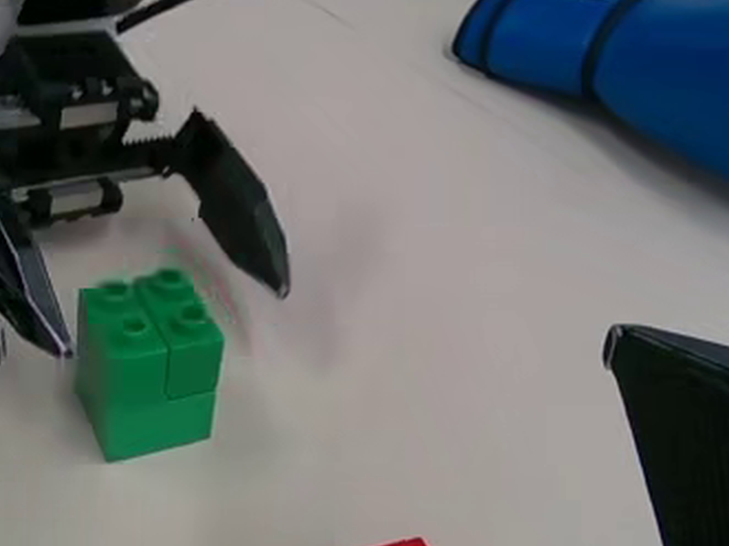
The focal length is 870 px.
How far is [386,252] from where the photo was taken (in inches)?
13.66

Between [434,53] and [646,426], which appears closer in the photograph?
[646,426]

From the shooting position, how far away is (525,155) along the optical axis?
452mm

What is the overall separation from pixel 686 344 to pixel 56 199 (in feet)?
0.760

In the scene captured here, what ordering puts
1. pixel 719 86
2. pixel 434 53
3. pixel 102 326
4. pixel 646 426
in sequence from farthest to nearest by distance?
pixel 434 53 > pixel 719 86 > pixel 102 326 > pixel 646 426

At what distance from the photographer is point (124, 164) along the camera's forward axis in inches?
11.30

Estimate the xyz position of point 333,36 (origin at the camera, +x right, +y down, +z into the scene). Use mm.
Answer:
(-20, -147, 542)

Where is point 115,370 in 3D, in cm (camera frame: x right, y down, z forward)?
(-6.3, 2.5, 21.4)

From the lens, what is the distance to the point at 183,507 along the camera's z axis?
0.742ft

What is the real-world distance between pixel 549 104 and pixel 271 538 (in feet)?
1.172

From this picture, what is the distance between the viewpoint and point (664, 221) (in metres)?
0.424

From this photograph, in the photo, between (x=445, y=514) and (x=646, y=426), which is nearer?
(x=646, y=426)

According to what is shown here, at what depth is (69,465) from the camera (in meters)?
0.228

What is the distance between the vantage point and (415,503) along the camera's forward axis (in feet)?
0.801

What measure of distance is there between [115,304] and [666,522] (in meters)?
0.163

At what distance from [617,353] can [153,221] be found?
0.826 feet

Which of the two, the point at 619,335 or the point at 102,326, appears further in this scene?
the point at 102,326

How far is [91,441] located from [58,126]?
0.097 meters

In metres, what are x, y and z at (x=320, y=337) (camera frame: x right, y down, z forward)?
(-0.015, 0.022, 0.294)

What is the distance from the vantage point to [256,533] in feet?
0.737

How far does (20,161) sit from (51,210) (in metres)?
0.023

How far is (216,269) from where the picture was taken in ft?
1.020

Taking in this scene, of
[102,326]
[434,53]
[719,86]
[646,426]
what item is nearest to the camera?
[646,426]
